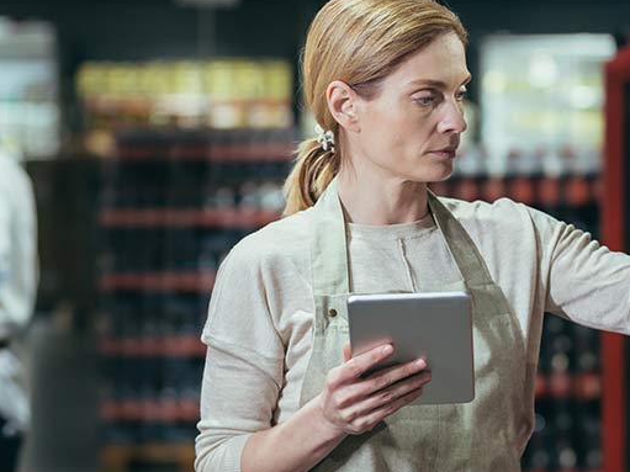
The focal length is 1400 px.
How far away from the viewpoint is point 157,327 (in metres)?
8.28

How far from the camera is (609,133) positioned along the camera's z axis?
17.9 feet

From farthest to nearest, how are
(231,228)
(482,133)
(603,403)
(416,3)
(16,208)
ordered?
(482,133), (231,228), (603,403), (16,208), (416,3)

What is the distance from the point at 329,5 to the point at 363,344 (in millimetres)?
610

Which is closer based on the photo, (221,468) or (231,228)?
(221,468)

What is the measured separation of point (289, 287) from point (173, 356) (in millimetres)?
6125

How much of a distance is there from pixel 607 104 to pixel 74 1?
8910 millimetres

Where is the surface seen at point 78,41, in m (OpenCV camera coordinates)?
(-2.25, -1.86, 13.53)

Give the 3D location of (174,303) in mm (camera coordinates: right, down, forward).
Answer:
(-823, 398, 8267)

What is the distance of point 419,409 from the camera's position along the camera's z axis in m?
2.16

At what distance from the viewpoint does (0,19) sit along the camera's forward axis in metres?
13.6

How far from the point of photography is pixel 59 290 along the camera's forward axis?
48.3ft

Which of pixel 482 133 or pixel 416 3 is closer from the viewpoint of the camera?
pixel 416 3

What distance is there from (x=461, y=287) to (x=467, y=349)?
0.94 ft

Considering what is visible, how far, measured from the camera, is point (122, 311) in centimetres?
834

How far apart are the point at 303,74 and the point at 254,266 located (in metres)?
0.37

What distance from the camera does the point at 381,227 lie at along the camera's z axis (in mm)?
2287

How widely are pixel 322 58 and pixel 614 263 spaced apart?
1.88 feet

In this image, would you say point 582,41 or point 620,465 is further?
point 582,41

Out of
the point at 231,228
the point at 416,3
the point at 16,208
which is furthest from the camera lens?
the point at 231,228

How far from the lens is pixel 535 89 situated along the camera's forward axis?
12.8m

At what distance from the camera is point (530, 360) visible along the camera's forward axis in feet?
7.56

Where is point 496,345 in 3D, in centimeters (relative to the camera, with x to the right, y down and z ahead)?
(29, 17, 220)
